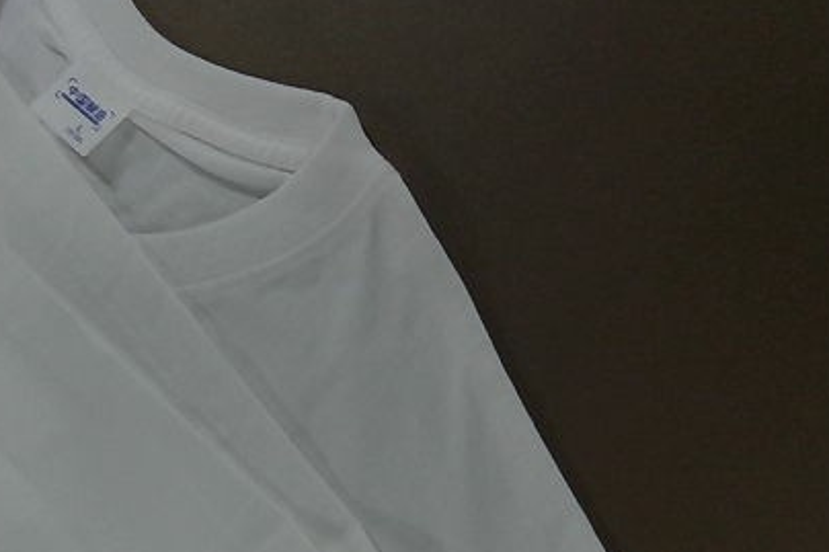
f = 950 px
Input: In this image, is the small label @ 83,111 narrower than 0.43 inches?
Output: No.
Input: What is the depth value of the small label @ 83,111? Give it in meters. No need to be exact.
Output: About 0.34 meters.
